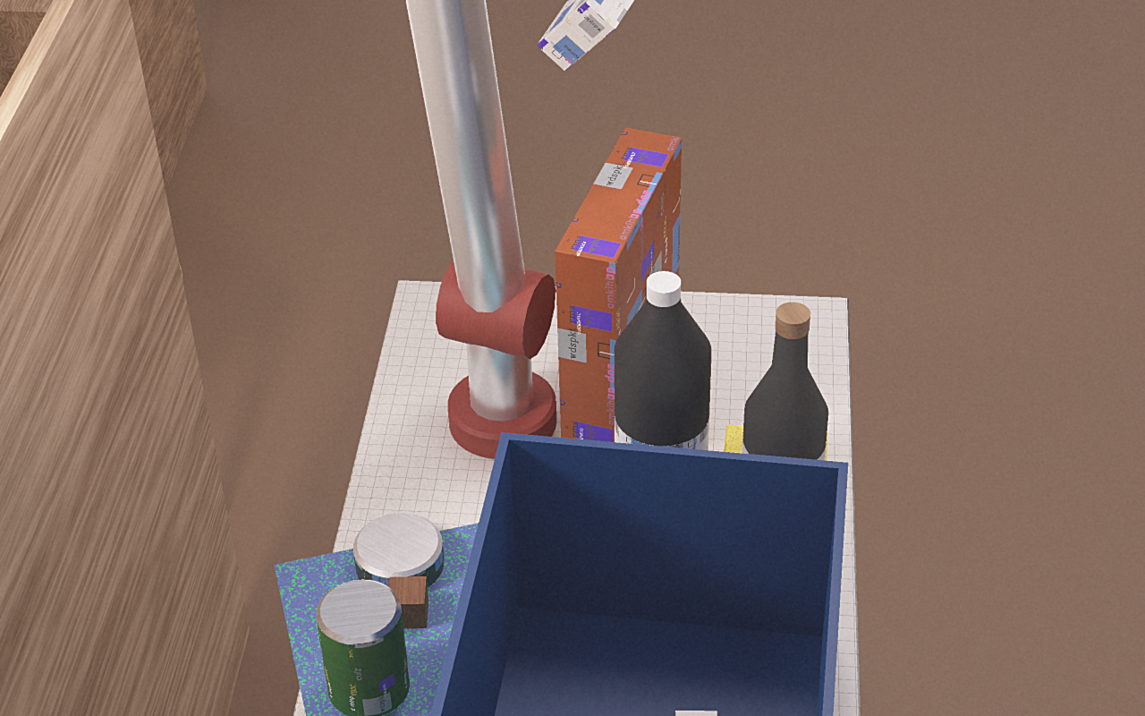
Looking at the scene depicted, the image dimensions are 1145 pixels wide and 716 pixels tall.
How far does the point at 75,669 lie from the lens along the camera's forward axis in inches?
76.96

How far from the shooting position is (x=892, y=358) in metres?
3.073

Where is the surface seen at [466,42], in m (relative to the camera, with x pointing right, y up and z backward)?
(-0.088, 0.263, -1.651)

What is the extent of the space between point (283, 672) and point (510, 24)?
1.627 m

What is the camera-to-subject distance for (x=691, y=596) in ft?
5.946

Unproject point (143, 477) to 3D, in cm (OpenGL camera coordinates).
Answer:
(-46.7, -13.0, -215.7)

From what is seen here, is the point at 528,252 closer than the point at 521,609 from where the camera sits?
No

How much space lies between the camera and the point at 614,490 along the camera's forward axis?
1737 mm

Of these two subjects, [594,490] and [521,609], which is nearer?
[594,490]

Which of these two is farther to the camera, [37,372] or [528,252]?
[528,252]

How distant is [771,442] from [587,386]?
8.84 inches

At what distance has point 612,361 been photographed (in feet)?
6.161

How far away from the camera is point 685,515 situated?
174.4cm

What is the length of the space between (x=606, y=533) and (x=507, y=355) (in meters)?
0.255

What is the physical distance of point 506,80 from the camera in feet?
12.085

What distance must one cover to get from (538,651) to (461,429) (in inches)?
11.16

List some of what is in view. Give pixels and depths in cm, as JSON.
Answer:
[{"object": "cube", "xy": [411, 600], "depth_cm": 182.5}, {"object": "can", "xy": [363, 648], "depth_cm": 169.8}]

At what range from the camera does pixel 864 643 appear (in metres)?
2.641
